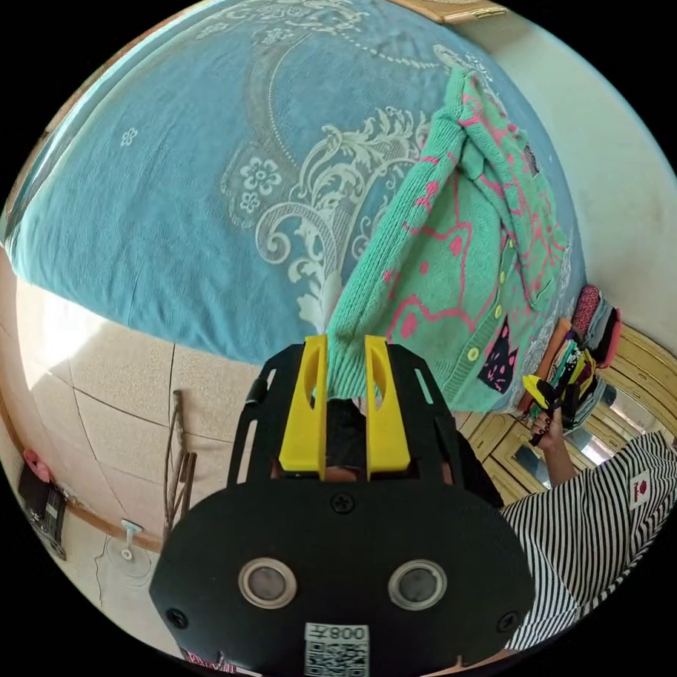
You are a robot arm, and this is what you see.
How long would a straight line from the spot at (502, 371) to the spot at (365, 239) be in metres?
0.522
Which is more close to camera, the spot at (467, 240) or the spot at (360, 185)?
spot at (360, 185)
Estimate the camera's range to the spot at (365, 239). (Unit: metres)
0.232
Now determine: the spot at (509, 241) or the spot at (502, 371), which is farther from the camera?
spot at (502, 371)
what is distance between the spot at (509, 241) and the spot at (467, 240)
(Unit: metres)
0.159
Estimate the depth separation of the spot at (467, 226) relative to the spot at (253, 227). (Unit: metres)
0.076
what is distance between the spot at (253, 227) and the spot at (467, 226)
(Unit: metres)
0.301
